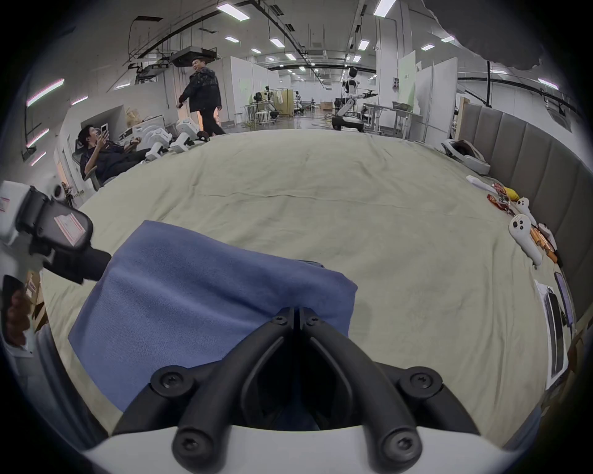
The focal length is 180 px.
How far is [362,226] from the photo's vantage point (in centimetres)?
20.6

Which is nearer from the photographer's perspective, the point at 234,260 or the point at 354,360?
the point at 354,360

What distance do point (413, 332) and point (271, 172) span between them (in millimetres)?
341

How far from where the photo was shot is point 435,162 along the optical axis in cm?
46.0

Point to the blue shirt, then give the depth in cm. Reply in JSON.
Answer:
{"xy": [199, 288], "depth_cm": 11.3}

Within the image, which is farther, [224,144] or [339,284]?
[224,144]

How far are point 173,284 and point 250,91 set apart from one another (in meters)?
7.585

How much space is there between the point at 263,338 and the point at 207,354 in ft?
0.216

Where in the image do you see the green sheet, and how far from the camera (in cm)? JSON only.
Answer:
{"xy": [368, 224], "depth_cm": 20.7}

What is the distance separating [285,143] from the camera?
54.6 cm

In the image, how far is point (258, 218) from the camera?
221 mm

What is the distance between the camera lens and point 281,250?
0.585 feet

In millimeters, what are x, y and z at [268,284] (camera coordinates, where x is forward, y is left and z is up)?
(113, 19, -31)

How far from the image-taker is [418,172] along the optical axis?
1.194 feet

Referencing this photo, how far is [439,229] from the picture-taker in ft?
0.656

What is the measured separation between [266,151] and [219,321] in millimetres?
477

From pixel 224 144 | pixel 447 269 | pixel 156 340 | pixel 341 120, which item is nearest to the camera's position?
pixel 156 340

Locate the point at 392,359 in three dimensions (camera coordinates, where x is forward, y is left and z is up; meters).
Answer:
(0.096, -0.069, -0.089)

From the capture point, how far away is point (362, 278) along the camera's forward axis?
5.95 inches
